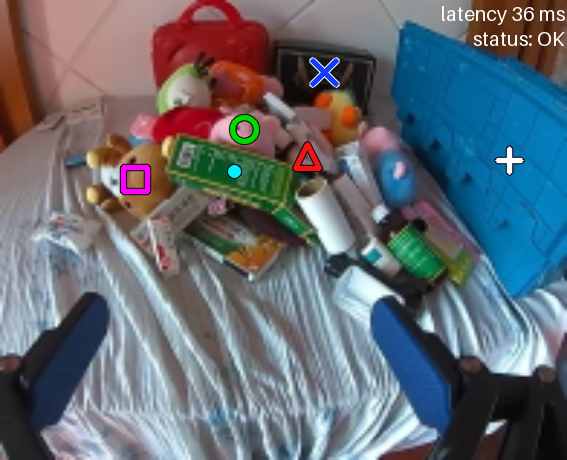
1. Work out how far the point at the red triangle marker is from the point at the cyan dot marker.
~5 inches
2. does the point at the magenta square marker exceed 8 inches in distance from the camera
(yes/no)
yes
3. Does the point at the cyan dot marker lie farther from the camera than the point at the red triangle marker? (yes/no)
no
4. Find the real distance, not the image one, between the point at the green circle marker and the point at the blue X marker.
~20 inches
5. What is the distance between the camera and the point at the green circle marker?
~15 inches
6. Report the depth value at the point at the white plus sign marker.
~15 inches
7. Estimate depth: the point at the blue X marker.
~30 inches
